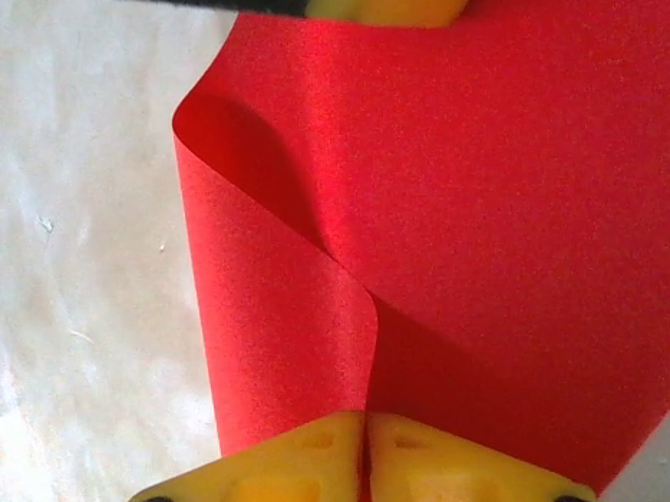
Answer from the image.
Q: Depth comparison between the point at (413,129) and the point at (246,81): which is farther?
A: The point at (246,81).
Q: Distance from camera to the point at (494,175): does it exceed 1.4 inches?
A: Yes.
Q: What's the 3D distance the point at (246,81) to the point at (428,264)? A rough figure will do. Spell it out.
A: Two inches.
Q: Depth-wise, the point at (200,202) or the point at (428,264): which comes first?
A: The point at (428,264).
